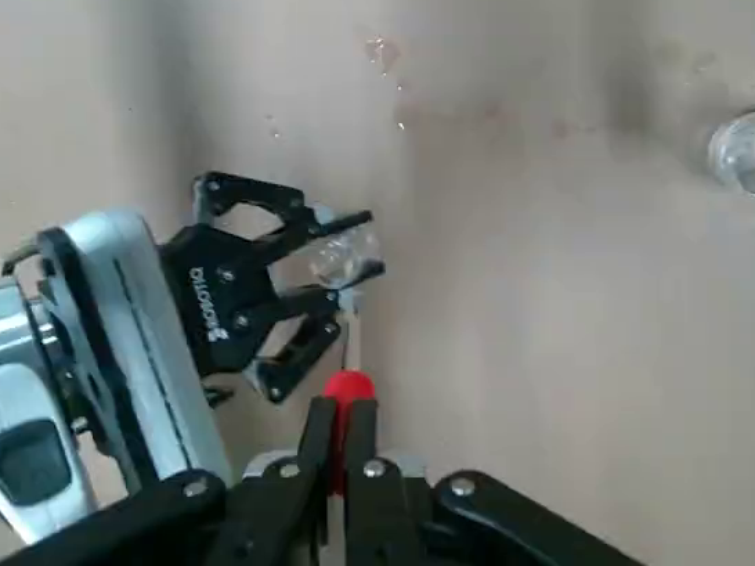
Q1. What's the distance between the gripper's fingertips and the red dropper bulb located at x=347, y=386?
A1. About 12 mm.

